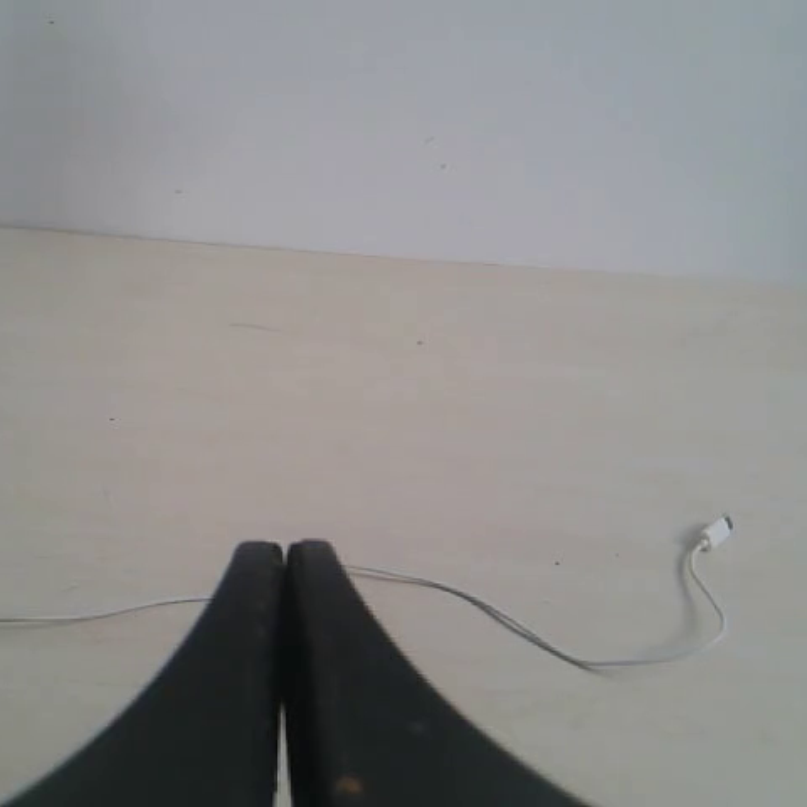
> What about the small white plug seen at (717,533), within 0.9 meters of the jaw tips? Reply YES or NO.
YES.
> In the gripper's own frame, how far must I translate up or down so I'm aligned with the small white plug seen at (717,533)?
0.159 meters down.
